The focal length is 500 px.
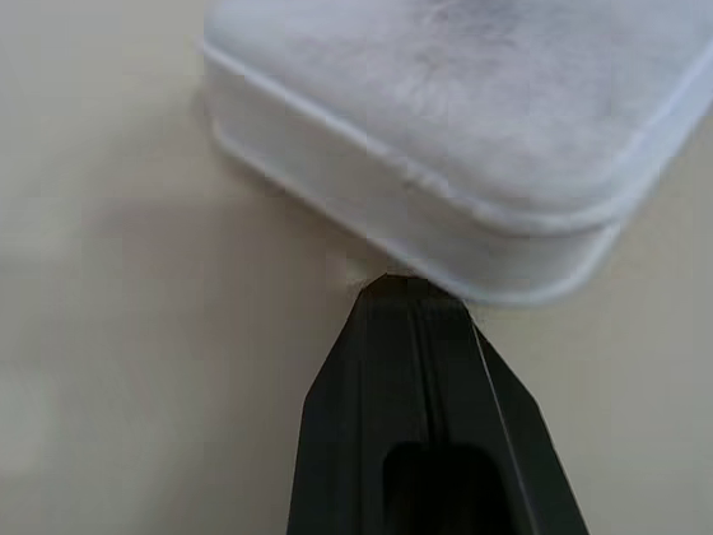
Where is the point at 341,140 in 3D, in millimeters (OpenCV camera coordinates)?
(-2, -20, 78)

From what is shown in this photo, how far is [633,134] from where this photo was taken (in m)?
0.073

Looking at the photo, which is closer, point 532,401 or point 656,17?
point 532,401

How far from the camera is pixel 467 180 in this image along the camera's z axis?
0.225 ft

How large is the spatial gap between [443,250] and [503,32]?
0.140 ft

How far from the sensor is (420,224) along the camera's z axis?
0.079m

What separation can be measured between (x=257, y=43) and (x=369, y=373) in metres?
0.058

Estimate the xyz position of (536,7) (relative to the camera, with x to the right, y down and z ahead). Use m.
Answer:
(0.035, -0.050, 0.095)

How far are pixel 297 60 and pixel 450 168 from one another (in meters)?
0.033

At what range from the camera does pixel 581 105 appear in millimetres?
76

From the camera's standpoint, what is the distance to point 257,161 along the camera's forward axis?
0.099 m

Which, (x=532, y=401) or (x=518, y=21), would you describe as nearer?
(x=532, y=401)

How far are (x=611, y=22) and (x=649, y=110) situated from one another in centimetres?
2.7

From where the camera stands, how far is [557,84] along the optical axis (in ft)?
0.260

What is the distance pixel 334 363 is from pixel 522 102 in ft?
0.158

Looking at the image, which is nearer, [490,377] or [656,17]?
[490,377]

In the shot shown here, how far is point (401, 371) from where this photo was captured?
0.063 meters

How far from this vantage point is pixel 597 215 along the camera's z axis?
2.69 inches

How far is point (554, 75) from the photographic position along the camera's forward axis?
81 millimetres

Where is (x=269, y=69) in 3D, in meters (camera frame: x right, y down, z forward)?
(-0.014, -0.033, 0.083)
